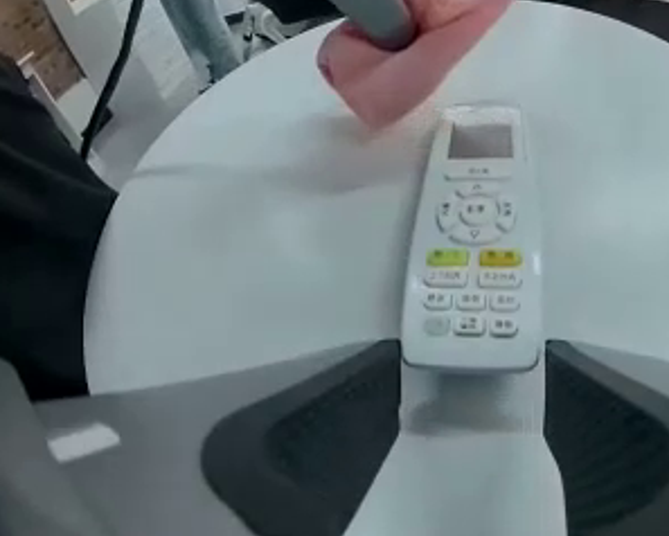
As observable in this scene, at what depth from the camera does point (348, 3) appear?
14.0cm

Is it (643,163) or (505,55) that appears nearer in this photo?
(643,163)

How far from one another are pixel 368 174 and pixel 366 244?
0.05 metres

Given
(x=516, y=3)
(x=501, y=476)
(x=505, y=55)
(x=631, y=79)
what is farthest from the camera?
(x=516, y=3)

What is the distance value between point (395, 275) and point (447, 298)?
0.152 ft

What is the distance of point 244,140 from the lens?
0.27m

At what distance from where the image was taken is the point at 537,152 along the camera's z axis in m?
0.16

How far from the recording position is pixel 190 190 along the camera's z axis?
0.852 ft

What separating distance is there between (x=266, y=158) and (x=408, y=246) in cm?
13.2

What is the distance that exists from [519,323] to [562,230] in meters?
0.06

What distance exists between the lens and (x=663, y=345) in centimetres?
9.4

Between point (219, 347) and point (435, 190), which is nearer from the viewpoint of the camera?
point (435, 190)

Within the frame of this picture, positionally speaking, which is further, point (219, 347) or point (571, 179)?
point (219, 347)

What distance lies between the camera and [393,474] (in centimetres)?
12.5

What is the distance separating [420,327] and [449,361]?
0.051 feet

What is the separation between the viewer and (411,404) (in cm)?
13.5

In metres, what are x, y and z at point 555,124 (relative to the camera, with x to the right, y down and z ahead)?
(0.131, -0.085, 0.164)

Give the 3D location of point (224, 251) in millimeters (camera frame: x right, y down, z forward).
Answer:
(-66, -9, 217)

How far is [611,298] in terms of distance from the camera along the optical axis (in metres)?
0.11

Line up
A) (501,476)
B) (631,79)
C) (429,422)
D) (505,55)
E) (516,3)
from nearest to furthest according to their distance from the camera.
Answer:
1. (501,476)
2. (429,422)
3. (631,79)
4. (505,55)
5. (516,3)

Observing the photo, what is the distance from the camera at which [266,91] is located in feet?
0.98

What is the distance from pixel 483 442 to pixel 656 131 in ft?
0.65

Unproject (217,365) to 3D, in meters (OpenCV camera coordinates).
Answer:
(-0.058, 0.048, 0.181)
